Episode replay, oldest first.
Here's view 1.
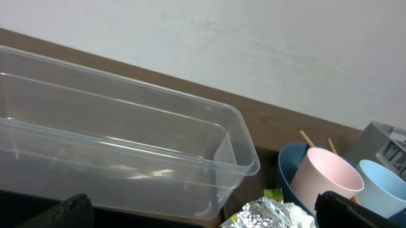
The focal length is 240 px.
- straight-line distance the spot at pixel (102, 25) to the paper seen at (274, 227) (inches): 20.8
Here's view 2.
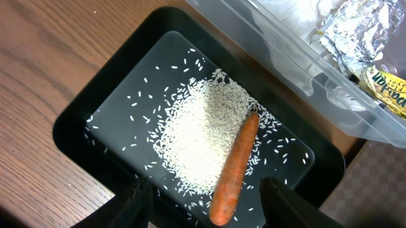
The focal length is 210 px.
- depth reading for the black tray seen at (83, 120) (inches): 9.3
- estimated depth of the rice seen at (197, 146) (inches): 9.8
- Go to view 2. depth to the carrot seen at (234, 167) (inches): 9.0
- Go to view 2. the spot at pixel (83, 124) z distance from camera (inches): 9.3
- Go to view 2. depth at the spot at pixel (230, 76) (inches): 9.9
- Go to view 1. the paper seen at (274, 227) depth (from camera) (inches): 10.2
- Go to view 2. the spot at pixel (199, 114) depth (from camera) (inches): 9.8
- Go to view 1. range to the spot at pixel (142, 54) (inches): 22.8
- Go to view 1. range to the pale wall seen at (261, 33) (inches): 22.4
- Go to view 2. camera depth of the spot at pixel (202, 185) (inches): 9.8
